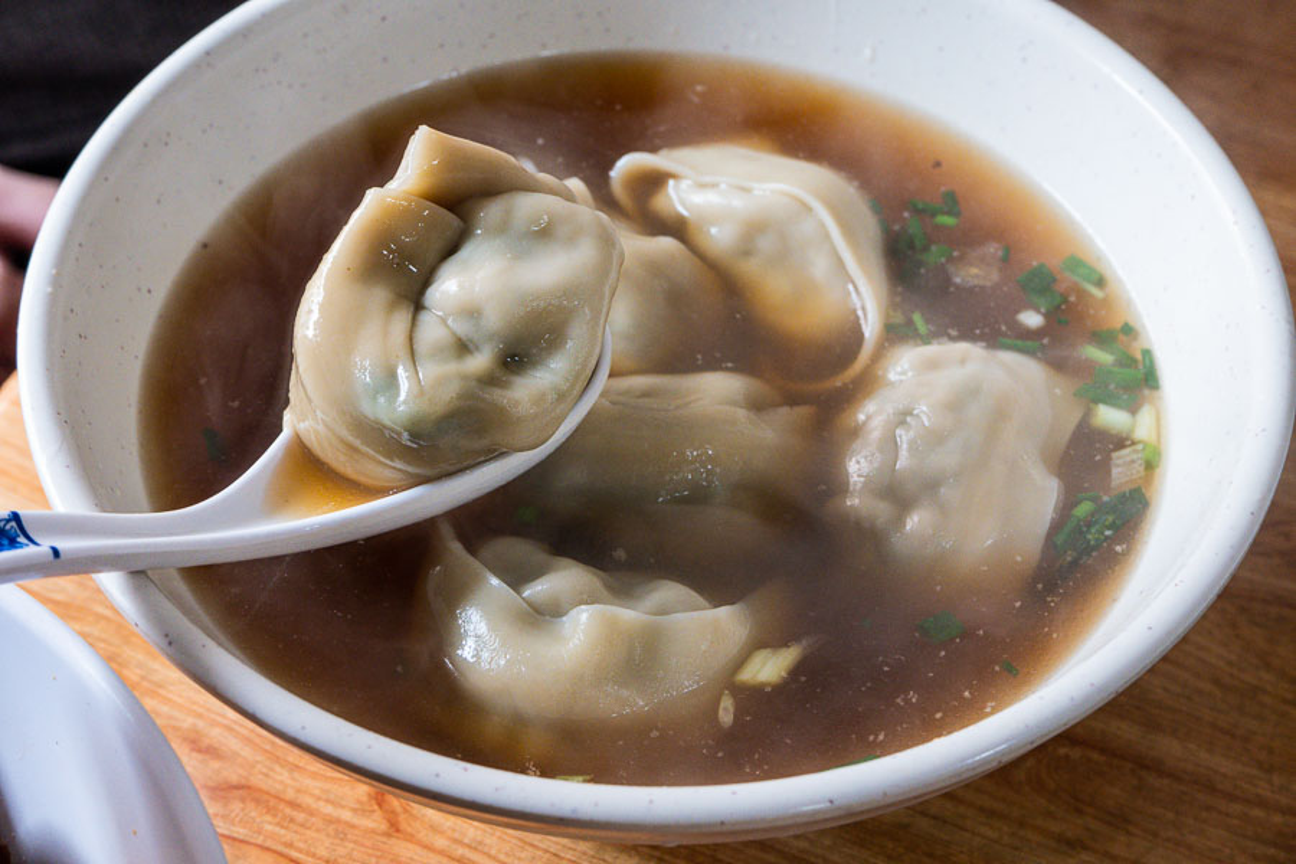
<question>the depth at the dumpling on spoon @ (451, 317)?</question>
<answer>Approximately 23.2 cm.</answer>
<question>depth from camera for the spot at (856, 676)</question>
<answer>Roughly 24.3 cm.</answer>
<question>hey which is further back, the spot at (498, 306) or the spot at (650, 370)</question>
<answer>Farther: the spot at (650, 370)</answer>
<question>What's the depth of the spot at (1116, 331) in this frame?</question>
<answer>28.2 cm from the camera.</answer>
